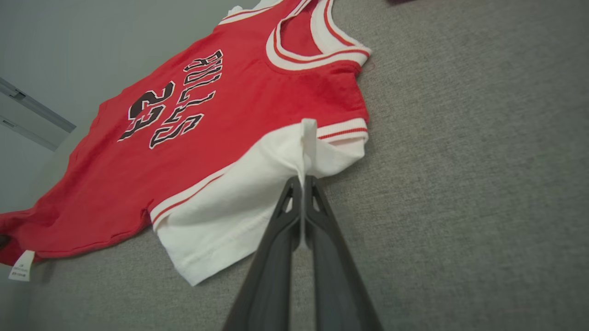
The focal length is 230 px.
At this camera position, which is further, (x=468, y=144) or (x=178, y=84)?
(x=178, y=84)

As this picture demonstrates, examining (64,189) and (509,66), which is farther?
(64,189)

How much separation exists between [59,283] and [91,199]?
83mm

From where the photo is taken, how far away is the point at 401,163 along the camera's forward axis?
0.120 meters

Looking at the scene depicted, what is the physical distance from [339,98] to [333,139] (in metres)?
0.032

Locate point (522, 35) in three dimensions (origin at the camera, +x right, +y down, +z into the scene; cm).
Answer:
(13.1, -7.4, 12.3)

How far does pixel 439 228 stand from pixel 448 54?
0.107m

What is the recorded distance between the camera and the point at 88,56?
63.5cm

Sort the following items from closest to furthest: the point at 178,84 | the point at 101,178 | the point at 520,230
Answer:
the point at 520,230 < the point at 101,178 < the point at 178,84

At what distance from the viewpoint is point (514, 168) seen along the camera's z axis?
0.326ft

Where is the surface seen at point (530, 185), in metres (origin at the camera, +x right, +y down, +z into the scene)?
(0.103, 0.009, 0.095)

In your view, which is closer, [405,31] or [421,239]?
[421,239]

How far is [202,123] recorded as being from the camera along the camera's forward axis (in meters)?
0.197

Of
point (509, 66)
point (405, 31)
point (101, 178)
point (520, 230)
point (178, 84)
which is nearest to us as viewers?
point (520, 230)

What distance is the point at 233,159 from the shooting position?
0.159 meters

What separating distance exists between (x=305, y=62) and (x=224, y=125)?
81mm

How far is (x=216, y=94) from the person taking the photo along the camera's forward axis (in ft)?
0.701

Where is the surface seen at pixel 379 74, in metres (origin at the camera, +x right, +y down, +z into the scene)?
(0.057, -0.060, 0.151)

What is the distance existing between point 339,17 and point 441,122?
146 millimetres

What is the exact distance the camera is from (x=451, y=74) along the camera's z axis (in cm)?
13.0

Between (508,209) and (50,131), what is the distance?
1.200 metres

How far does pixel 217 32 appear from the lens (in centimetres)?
30.4

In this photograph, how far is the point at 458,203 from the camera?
103 mm
